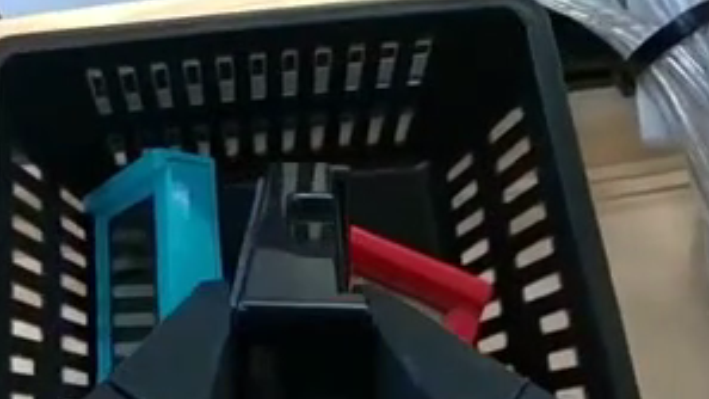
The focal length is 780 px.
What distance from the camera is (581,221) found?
0.471ft

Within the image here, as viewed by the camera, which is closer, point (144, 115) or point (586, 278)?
point (586, 278)

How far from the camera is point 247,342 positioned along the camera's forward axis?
0.09 meters

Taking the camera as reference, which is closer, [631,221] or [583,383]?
[583,383]

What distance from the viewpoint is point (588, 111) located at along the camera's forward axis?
0.21 metres

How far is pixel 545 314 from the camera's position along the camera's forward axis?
153 millimetres

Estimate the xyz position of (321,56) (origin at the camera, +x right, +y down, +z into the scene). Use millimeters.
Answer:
(-7, -29, 158)

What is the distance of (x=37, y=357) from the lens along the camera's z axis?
0.14m

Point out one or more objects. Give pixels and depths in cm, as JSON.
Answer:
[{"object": "small black basket", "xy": [533, 278], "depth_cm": 15.6}, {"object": "teal clip", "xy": [168, 240], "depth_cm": 15.2}, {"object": "red clip", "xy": [416, 278], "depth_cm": 15.3}]

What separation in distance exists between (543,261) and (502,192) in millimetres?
20

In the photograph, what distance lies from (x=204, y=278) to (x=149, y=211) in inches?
0.76

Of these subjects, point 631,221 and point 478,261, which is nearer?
point 478,261

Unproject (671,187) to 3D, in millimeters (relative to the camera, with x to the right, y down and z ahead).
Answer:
(75, -3, 202)

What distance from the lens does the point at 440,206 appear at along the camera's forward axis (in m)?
0.19

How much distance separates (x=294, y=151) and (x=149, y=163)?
0.04 meters

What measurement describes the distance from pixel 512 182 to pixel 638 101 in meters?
0.05

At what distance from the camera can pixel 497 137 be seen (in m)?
0.17

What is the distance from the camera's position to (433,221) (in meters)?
0.19
